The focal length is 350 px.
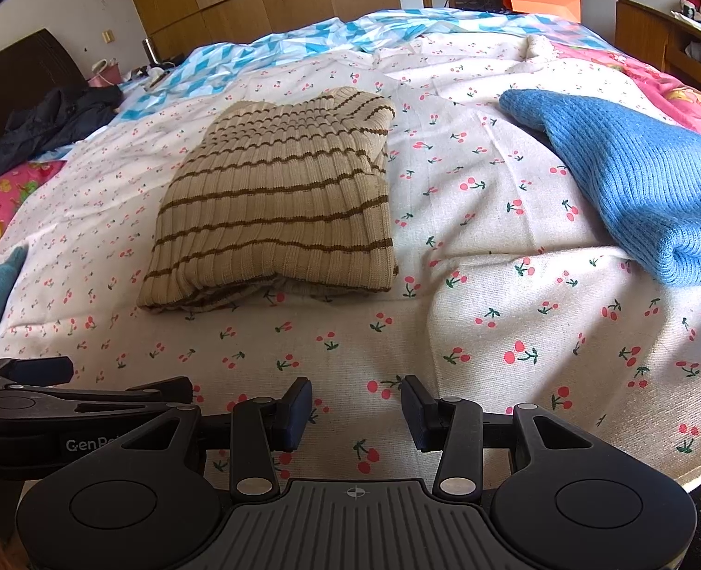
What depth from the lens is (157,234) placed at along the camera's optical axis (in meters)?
0.239

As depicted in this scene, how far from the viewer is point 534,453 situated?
0.061 metres

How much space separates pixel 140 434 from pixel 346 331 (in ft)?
0.450

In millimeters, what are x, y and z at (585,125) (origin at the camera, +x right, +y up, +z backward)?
(174, 122, -196)

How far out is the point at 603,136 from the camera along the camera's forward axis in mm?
179

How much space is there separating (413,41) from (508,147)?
0.451 metres

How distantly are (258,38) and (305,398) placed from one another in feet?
8.044

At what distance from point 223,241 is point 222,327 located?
57mm

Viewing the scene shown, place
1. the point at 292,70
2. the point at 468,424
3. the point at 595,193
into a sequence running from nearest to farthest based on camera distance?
1. the point at 468,424
2. the point at 595,193
3. the point at 292,70

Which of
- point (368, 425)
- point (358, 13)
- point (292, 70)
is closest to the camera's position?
point (368, 425)

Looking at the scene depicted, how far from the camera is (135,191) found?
1.252 ft

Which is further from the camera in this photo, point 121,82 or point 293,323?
point 121,82

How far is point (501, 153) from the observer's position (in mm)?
254

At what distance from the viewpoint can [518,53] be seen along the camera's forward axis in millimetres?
459

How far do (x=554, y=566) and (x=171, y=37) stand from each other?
2.724m

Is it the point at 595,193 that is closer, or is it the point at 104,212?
the point at 595,193

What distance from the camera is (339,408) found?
6.58 inches

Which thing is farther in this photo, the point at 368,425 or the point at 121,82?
the point at 121,82

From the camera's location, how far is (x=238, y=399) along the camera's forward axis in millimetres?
178

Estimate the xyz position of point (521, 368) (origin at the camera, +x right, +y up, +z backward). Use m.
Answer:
(0.084, -0.040, -0.152)

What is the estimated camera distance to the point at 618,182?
0.168 meters

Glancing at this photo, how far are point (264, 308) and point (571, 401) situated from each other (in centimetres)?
19.4

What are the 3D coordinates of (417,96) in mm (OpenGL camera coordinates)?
(70, 201, -325)
